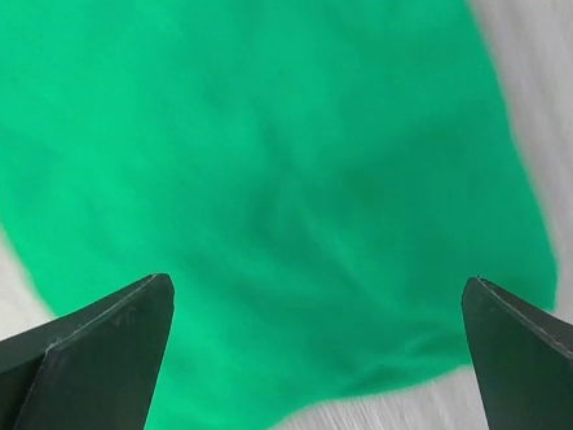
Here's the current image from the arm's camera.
<question>Which of these is closer to the viewer: point (389, 202) or point (32, 393)? Use a full sentence.</question>
<answer>From the camera's viewpoint, the closer of point (389, 202) and point (32, 393) is point (32, 393).</answer>
<question>camera to point (61, 13) distance pls
Round it. Use a full sentence.</question>
<answer>The scene depth at point (61, 13) is 8 in.</answer>
<question>How far does point (356, 241) lie from the point of view of this shot? Round it. Use a full sentence.</question>
<answer>Relative to the camera, point (356, 241) sits at a depth of 8 in.</answer>
<question>Point (183, 408) vs point (117, 136): is the first one nearer the camera?</question>
<answer>No.</answer>
<question>What is the depth value of point (355, 67)? Round it. Use a full sentence.</question>
<answer>As far as I can tell, point (355, 67) is 8 in from the camera.</answer>
